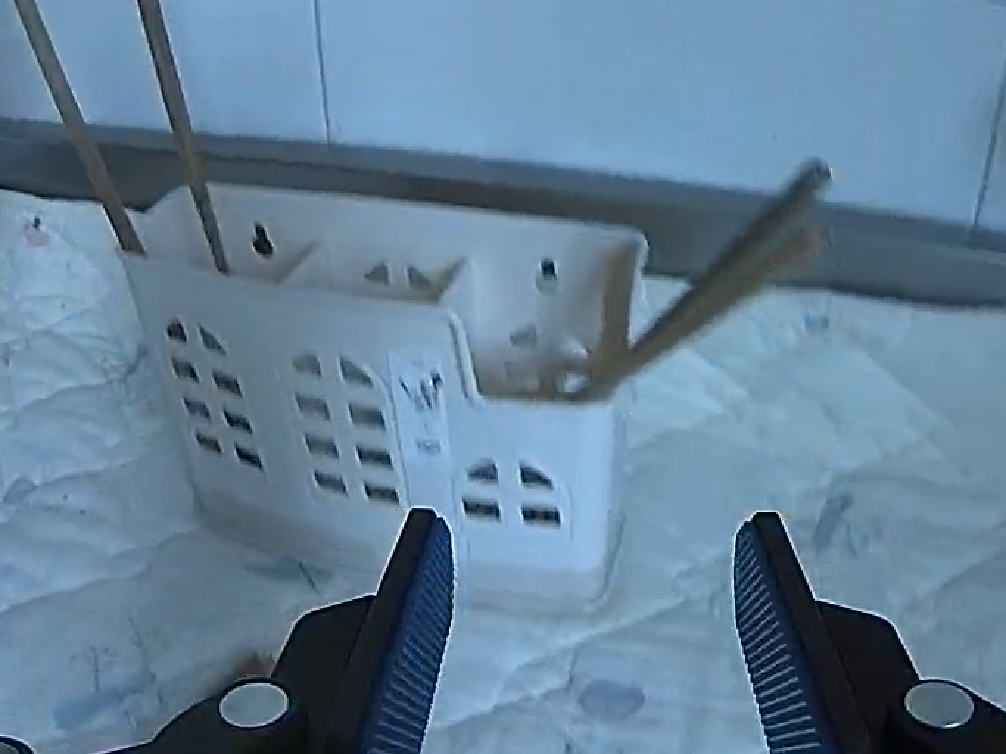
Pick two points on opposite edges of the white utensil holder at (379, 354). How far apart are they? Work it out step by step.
True span ≈ 14.8 cm
Edge pixels: (353, 562), (390, 201)
Span in pixels = √((390 − 353)² + (562 − 201)²) = 363 px
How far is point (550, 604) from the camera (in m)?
0.35
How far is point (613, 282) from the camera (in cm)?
32.4
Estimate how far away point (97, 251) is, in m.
0.51
